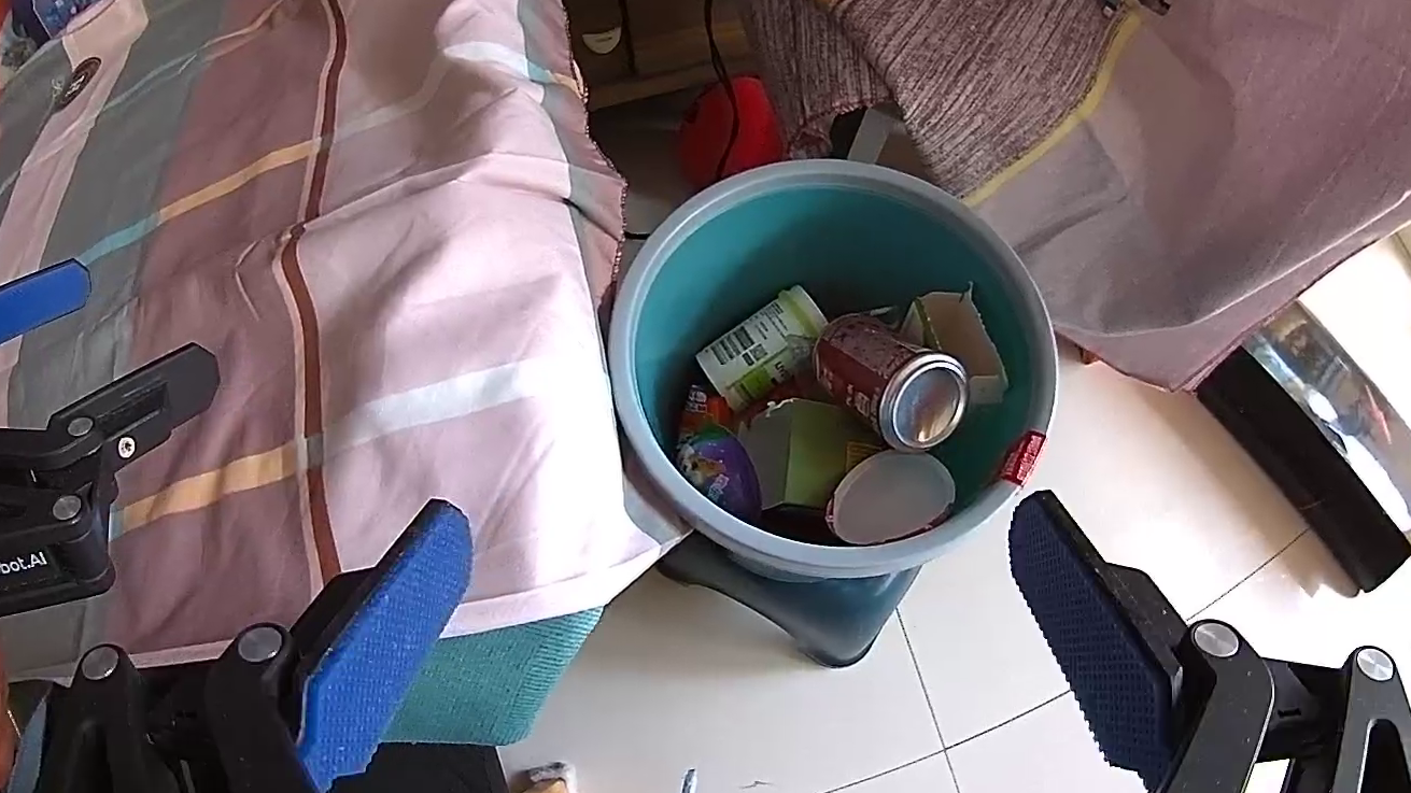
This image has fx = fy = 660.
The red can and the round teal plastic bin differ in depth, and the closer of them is the red can.
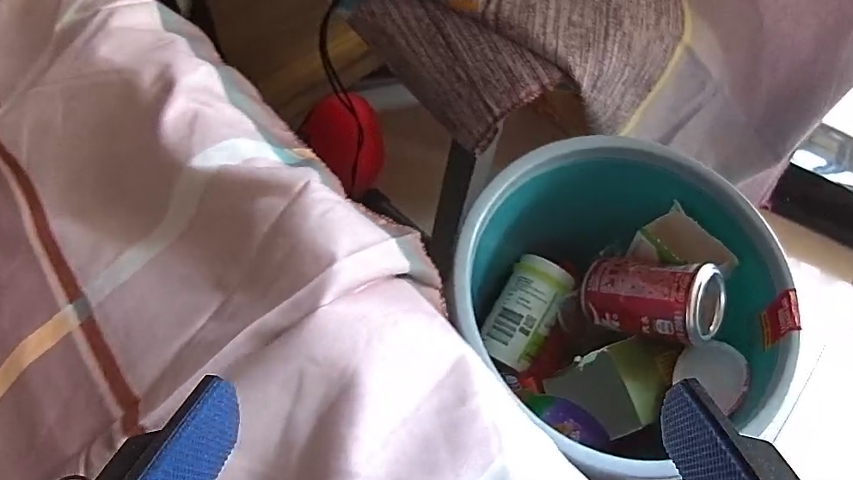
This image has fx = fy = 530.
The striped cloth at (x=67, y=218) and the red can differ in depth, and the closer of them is the striped cloth.
